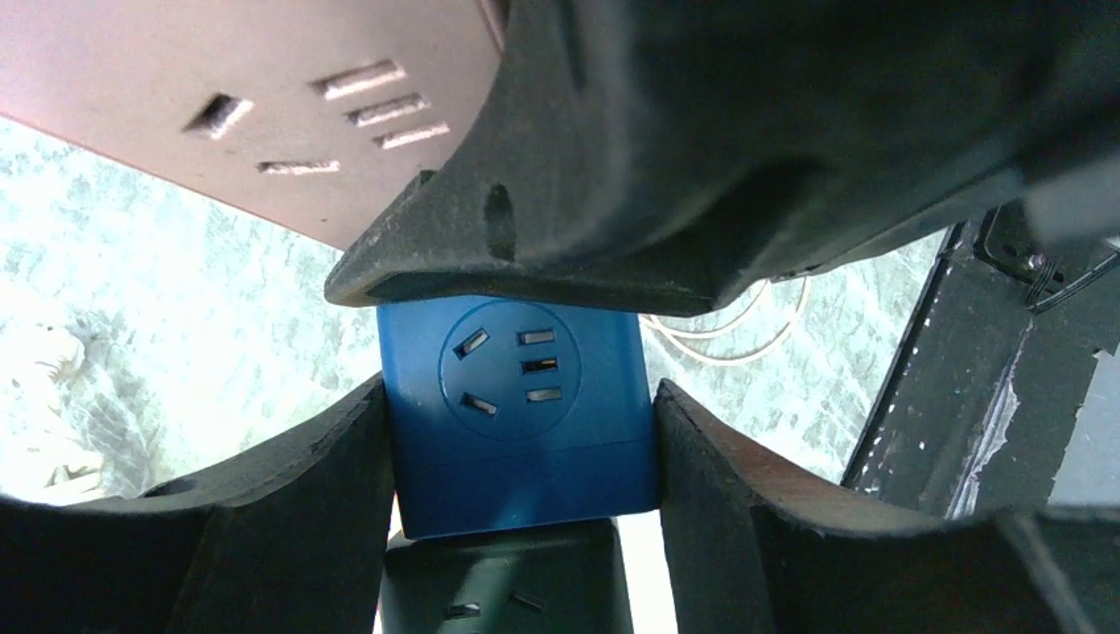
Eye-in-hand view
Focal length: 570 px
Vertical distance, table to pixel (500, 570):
0.214 m.
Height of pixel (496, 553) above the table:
0.214 m.
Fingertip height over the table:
0.192 m.
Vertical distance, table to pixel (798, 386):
0.000 m.
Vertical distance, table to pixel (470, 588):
0.213 m.
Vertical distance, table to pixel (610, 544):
0.214 m.
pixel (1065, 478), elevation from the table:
0.000 m.
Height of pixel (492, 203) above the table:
0.285 m.
